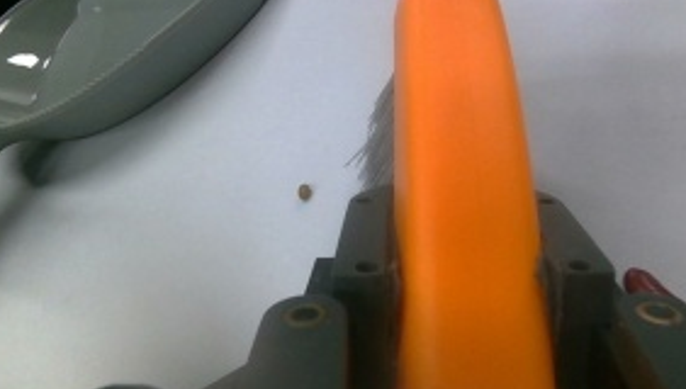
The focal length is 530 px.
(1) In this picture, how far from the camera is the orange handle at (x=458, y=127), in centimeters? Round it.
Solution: 8 centimeters
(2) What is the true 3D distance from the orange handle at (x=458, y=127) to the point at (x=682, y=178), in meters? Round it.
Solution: 0.08 meters
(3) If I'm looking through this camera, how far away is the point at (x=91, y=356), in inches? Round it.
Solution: 7 inches
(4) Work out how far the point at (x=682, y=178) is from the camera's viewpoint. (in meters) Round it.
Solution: 0.12 meters
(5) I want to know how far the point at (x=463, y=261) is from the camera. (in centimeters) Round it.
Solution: 8 centimeters
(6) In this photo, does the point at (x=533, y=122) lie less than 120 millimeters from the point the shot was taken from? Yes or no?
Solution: No
